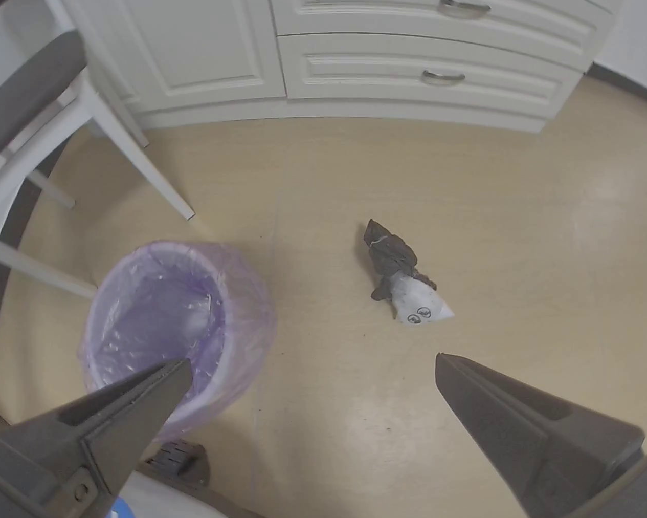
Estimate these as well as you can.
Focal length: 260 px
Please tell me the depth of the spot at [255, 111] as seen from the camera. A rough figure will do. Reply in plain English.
690 mm.
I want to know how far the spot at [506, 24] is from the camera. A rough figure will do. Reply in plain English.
I'd say 370 mm.
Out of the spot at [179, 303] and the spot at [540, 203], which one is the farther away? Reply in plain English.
That would be the spot at [540, 203].
